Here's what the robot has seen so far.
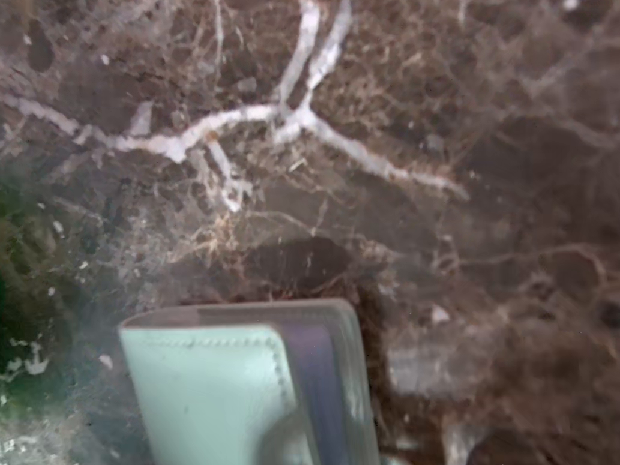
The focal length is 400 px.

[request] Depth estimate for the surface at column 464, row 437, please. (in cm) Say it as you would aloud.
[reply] nine centimetres
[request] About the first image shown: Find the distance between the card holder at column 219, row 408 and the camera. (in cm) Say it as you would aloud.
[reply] ten centimetres
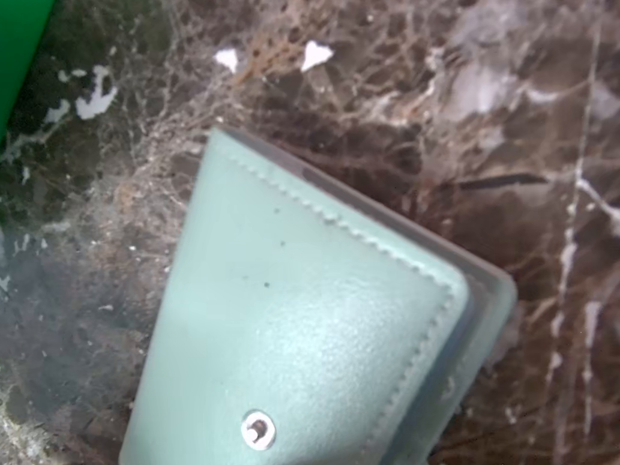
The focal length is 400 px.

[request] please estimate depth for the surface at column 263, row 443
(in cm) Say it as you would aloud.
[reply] nine centimetres
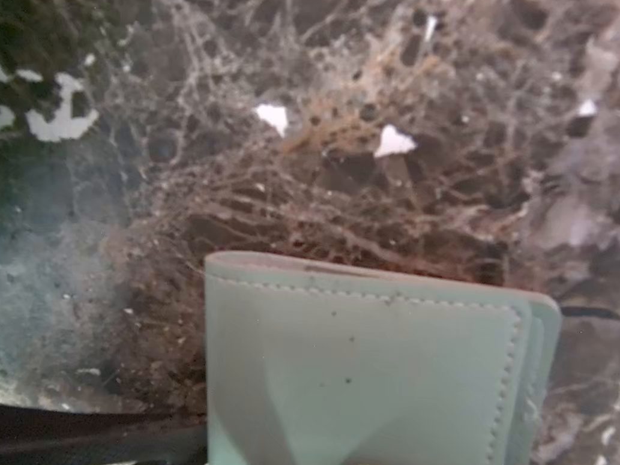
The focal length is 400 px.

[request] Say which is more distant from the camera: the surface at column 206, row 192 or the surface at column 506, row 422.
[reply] the surface at column 206, row 192
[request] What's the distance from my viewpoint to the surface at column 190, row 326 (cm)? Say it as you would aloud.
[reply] eleven centimetres
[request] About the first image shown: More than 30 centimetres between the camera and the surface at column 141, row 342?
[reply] no
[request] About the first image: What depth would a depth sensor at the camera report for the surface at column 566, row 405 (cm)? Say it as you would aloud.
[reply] eight centimetres
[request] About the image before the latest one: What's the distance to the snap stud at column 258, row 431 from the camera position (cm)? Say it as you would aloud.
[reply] nine centimetres
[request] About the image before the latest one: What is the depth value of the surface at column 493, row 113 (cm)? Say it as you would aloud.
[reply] nine centimetres
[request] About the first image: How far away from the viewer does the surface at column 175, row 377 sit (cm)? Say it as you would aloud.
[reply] eleven centimetres
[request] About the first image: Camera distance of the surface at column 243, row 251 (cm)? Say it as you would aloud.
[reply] twelve centimetres
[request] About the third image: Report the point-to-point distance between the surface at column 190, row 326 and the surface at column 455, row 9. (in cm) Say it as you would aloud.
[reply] ten centimetres
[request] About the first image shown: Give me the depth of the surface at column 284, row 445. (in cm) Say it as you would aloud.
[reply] nine centimetres
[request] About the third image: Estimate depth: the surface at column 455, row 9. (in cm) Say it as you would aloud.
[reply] nine centimetres
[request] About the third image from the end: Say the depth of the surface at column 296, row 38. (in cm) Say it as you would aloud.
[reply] eleven centimetres
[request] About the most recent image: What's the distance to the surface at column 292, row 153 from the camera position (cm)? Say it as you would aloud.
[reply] ten centimetres
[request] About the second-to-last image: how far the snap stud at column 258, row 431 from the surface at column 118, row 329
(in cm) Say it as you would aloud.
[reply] eight centimetres
